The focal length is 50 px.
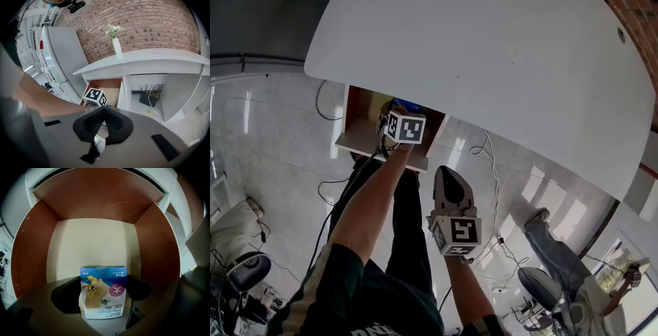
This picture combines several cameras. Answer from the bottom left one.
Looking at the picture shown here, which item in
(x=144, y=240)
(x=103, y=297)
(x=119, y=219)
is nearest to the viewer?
(x=103, y=297)

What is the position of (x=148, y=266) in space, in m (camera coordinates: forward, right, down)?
(0.088, 0.101, 0.031)

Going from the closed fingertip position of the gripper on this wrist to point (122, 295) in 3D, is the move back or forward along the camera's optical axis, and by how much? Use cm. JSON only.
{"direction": "back", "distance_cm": 3.1}

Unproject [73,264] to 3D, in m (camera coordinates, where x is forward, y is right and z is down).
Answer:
(0.100, -0.067, 0.028)

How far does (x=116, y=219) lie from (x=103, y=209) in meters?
0.047

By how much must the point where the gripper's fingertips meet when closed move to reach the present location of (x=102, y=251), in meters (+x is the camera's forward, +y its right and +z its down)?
(0.001, -0.012, -0.055)

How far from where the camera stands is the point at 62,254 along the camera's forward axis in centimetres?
10.2

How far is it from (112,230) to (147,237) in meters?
0.090

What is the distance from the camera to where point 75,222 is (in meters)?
0.118

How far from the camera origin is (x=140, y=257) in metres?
0.115

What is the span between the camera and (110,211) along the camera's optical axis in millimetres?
103

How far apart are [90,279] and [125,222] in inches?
6.85

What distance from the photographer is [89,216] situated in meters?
0.118

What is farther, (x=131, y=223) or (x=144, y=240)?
(x=131, y=223)

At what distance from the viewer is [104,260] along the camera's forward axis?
0.107m

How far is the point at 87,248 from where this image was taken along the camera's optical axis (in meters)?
0.109

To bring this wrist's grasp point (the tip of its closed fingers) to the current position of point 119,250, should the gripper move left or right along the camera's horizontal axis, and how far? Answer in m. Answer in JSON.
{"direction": "right", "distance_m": 0.029}

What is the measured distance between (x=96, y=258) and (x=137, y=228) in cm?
14.8

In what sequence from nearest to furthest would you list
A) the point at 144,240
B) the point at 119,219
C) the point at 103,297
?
the point at 103,297
the point at 144,240
the point at 119,219

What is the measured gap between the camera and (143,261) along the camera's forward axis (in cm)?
10.7

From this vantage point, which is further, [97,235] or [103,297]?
[97,235]

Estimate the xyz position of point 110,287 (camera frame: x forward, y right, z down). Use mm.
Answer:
(81, 13, 66)

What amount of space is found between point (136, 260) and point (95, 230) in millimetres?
131

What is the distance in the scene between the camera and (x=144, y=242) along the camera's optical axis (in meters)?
0.102

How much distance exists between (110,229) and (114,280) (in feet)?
0.387

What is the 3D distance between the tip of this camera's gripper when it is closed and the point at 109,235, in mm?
96
